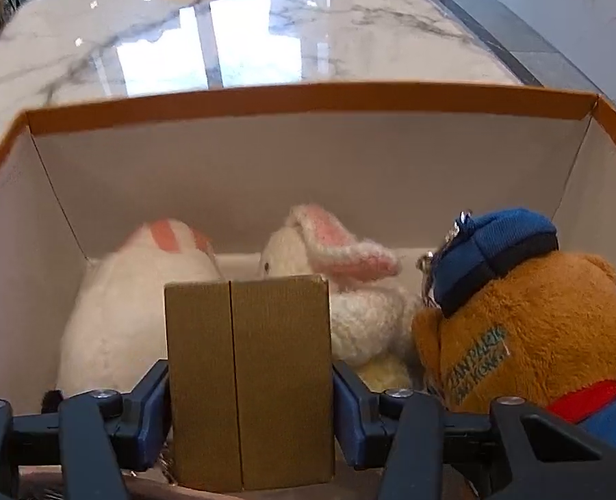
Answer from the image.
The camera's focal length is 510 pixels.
(1) Quick one: depth of the orange carton located at (311, 98)?
Solution: 198 mm
(2) 90 mm: is the gold box located at (249, 340) farther than that from the camera? Answer yes or no.
Solution: Yes
(3) The white plush located at (133, 299) — depth?
Solution: 182 mm
(4) How far from the camera would you say the spot at pixel (356, 70) is?
Solution: 414 mm
(5) What's the distance to the spot at pixel (315, 20) from the camera position?
Solution: 486 mm
